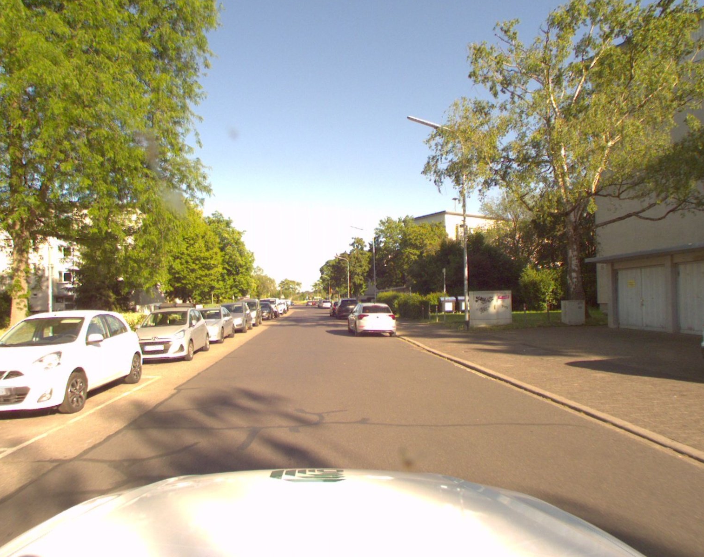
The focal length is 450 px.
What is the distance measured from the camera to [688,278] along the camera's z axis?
1549 cm

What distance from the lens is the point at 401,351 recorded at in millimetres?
13923

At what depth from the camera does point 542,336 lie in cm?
1603

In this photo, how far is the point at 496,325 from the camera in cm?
2033

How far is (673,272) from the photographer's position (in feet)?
52.3

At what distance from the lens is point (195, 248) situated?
38.0 metres

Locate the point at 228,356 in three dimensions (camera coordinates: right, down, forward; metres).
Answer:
(-3.63, 2.22, 12.59)

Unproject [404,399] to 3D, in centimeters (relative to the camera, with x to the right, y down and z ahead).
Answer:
(76, 183, 695)

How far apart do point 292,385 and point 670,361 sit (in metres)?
7.95

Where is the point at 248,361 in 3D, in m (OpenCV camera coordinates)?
(-2.72, 2.10, 11.24)

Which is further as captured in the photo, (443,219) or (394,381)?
(443,219)

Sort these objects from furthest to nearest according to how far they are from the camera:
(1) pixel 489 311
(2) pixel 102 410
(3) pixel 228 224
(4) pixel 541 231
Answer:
1. (4) pixel 541 231
2. (3) pixel 228 224
3. (1) pixel 489 311
4. (2) pixel 102 410

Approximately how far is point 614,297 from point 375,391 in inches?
581

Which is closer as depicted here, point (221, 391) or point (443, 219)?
point (221, 391)

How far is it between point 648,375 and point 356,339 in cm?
1019

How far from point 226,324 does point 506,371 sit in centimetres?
1169

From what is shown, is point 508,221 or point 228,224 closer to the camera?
point 228,224

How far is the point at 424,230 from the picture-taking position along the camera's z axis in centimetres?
7299

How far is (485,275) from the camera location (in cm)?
4016

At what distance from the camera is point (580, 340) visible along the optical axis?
577 inches

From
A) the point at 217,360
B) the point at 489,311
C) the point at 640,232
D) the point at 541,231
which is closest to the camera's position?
the point at 217,360

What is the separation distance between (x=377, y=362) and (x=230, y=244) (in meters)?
40.1

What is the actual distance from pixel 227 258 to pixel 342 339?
3163 cm
